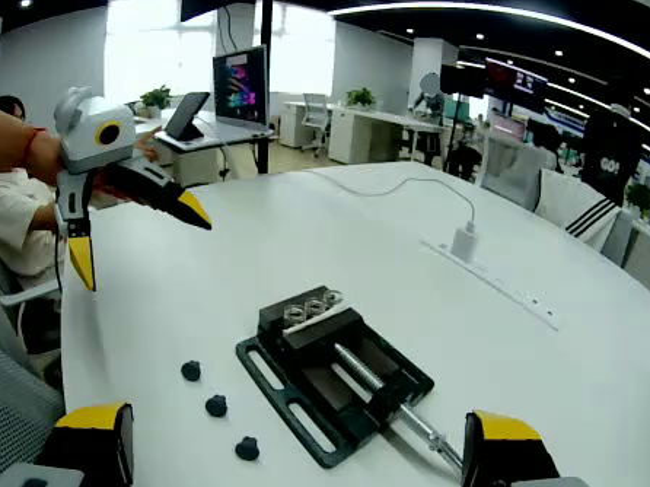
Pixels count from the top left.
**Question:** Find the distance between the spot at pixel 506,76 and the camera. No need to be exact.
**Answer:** 205 centimetres

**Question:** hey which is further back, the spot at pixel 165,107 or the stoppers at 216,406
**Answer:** the spot at pixel 165,107

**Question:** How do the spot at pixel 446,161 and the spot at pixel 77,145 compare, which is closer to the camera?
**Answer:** the spot at pixel 77,145

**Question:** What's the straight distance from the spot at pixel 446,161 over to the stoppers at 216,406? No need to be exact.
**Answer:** 410 centimetres

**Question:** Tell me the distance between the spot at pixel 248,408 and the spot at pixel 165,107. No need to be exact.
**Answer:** 326 centimetres

